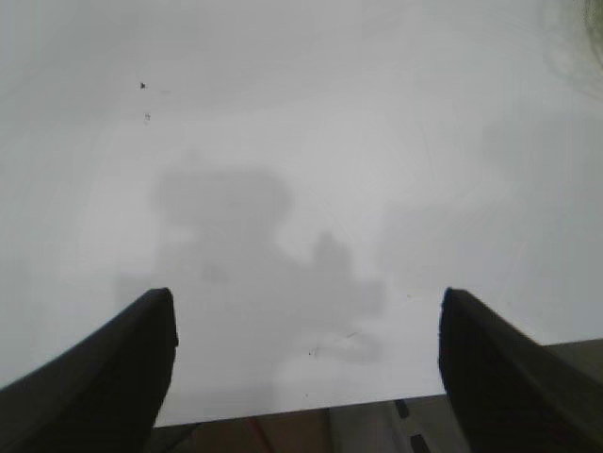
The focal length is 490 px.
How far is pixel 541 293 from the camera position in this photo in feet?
1.04

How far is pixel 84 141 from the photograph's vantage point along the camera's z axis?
31.2 cm

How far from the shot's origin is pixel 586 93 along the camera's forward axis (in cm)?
31.2

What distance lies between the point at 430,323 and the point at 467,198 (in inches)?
3.30

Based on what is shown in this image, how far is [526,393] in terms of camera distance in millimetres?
79

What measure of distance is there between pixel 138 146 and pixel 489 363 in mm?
270

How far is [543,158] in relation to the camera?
313mm

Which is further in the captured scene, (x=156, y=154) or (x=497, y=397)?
(x=156, y=154)

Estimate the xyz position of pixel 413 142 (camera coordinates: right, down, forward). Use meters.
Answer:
(0.068, -0.045, 0.313)

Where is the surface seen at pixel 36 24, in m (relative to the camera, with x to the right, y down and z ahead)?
(-0.171, -0.119, 0.309)

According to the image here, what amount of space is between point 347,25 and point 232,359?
0.742ft

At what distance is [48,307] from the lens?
12.39 inches

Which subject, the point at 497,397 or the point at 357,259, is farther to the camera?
the point at 357,259

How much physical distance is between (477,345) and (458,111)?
0.24 m

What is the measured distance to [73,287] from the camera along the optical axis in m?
0.31

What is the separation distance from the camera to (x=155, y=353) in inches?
4.30

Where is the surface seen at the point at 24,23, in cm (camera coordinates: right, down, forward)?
(-17.8, -12.0, 30.9)

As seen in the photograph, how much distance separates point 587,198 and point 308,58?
0.655ft

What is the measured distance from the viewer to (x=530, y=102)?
312 mm

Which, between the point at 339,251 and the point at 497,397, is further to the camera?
the point at 339,251

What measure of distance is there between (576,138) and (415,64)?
0.11 meters
